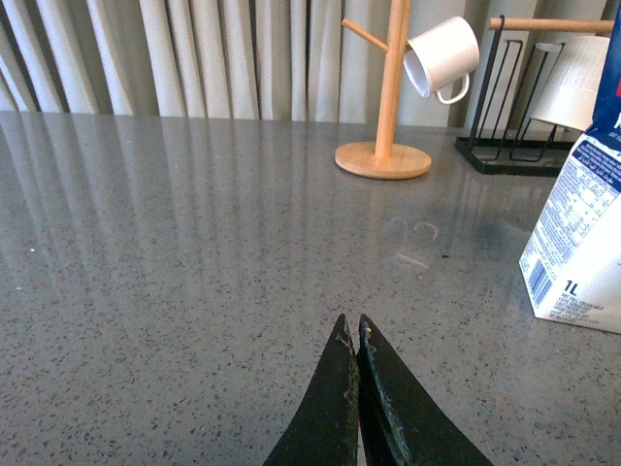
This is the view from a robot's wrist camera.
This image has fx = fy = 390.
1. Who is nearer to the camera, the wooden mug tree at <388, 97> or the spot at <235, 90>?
That would be the wooden mug tree at <388, 97>.
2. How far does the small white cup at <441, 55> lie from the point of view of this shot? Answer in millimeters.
434mm.
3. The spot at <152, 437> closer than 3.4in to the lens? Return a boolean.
false
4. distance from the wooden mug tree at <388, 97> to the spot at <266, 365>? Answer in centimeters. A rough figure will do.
That's roughly 37cm.
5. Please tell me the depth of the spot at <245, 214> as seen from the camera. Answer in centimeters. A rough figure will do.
About 39cm from the camera.
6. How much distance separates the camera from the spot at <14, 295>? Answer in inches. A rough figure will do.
Roughly 10in from the viewpoint.
